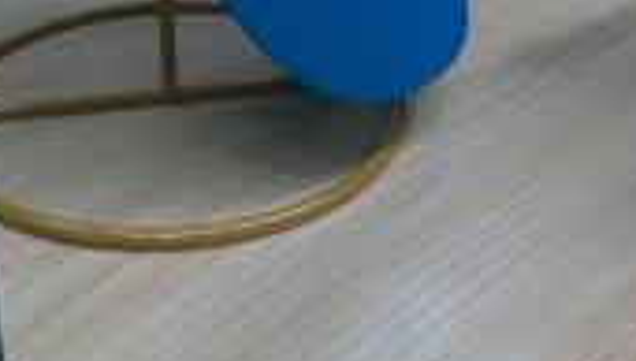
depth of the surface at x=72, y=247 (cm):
22
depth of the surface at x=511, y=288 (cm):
21
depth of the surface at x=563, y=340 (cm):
19
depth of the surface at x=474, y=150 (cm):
26
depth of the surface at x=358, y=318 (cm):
20
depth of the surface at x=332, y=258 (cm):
22
